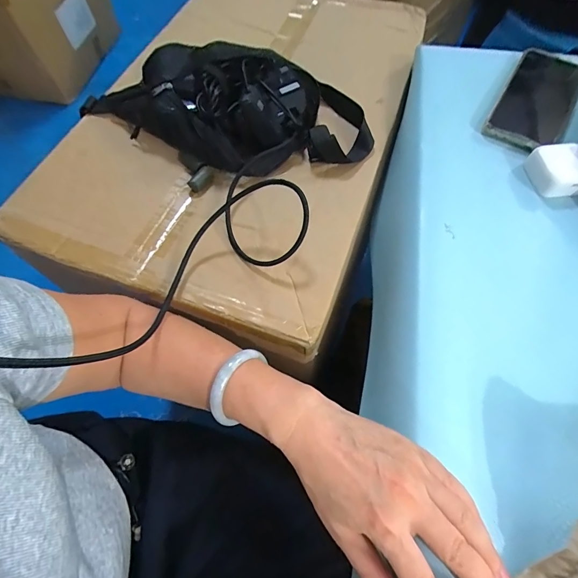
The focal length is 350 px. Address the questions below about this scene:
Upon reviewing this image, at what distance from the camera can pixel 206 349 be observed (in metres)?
0.306

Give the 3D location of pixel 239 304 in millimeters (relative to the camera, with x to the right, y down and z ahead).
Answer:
(-49, 15, 351)

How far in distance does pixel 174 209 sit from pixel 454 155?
32.3cm

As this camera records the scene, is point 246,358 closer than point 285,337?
Yes

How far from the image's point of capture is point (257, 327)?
0.343 m

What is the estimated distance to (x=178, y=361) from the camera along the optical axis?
297 mm

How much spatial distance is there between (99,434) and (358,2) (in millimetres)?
721

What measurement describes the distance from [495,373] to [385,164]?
0.281 meters

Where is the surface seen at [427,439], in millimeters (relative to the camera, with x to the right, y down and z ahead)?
(108, 117, 272)

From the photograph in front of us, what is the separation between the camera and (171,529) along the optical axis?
381 mm

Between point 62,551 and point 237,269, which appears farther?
point 237,269

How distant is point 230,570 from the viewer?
0.397 m

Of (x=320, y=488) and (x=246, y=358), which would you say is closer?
(x=320, y=488)

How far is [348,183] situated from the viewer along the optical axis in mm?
417

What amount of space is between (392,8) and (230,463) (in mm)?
719

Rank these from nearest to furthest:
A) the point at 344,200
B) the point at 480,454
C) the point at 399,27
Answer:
the point at 480,454 < the point at 344,200 < the point at 399,27

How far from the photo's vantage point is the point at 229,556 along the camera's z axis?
1.300 ft

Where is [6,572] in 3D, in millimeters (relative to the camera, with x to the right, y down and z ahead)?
(-148, 149, 184)

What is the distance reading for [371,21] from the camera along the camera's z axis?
1.893 feet

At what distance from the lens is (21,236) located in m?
0.379

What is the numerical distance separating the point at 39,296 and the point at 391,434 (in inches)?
10.68

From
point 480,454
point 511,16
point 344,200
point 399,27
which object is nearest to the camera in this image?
point 480,454

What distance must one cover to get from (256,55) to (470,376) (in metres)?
0.417
